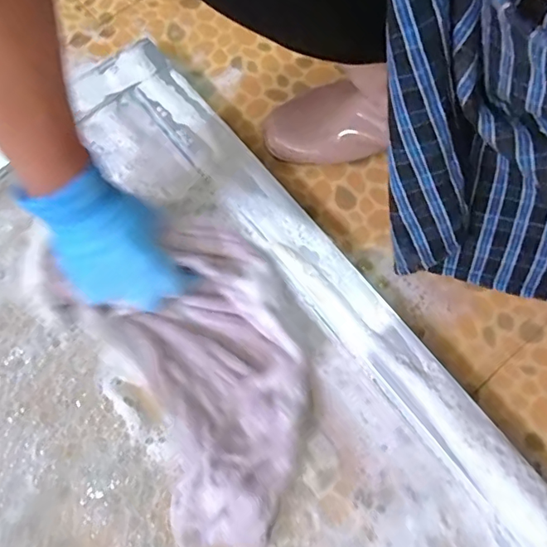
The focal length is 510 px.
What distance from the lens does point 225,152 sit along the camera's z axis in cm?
53.6

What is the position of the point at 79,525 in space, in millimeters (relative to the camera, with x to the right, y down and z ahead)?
(-161, 209, 417)

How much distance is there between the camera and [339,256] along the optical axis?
48.5 centimetres

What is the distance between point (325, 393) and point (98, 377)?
210mm

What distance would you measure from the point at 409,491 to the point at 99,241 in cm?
33.2

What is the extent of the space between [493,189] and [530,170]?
61mm

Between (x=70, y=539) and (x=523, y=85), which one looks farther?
(x=70, y=539)

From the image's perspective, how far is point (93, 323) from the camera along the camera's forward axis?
18.57 inches

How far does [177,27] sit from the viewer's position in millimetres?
624

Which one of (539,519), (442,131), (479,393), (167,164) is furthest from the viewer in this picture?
(167,164)

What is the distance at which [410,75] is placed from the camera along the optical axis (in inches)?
10.83

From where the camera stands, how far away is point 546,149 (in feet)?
0.928

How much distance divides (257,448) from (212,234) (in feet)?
0.656

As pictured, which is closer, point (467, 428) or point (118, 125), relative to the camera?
point (467, 428)

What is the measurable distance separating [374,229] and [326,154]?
9.3 centimetres

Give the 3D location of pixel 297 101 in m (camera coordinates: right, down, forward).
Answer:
(0.025, -0.184, 0.544)

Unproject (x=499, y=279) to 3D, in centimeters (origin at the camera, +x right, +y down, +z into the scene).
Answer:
(15.6, 0.4, 35.1)

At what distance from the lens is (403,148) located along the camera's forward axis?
30.7 centimetres

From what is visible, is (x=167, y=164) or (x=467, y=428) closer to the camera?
(x=467, y=428)

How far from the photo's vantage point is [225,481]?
1.357 ft

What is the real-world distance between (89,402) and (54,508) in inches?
3.52

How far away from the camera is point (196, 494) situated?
416mm

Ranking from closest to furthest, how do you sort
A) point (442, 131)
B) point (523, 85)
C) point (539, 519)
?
point (523, 85) → point (442, 131) → point (539, 519)
